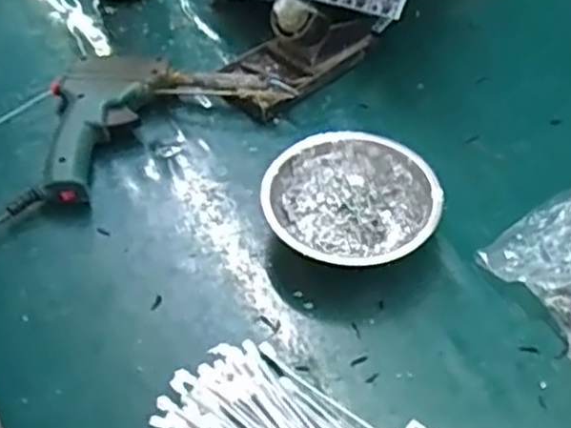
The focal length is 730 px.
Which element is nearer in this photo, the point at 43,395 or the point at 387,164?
the point at 43,395

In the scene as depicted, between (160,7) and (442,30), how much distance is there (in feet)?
0.927

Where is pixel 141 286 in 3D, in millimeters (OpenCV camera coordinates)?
(-103, 52, 538)

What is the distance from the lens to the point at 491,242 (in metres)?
0.547

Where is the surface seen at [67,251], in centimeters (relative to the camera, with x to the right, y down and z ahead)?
(-16.1, 2.8, 55.9)

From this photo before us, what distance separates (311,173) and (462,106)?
0.165 meters

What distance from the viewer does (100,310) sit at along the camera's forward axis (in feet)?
1.713

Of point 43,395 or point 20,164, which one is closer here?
point 43,395

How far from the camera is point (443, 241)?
551mm

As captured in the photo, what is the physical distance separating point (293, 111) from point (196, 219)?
0.451 ft

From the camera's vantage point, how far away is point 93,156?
61.3 centimetres

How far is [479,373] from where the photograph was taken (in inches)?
18.95

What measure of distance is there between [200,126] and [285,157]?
0.383ft

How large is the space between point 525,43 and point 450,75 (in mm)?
103

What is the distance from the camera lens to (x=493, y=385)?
1.561 ft

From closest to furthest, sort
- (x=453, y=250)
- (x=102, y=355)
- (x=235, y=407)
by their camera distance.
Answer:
(x=235, y=407) → (x=102, y=355) → (x=453, y=250)

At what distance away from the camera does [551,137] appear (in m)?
0.617

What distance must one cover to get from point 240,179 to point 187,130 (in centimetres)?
7.9

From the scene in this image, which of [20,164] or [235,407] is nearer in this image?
[235,407]

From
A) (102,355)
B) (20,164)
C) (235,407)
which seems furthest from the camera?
(20,164)

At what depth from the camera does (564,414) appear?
18.34 inches

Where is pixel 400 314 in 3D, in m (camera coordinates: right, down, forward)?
(0.083, 0.072, 0.516)

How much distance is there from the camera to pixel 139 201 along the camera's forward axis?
589mm
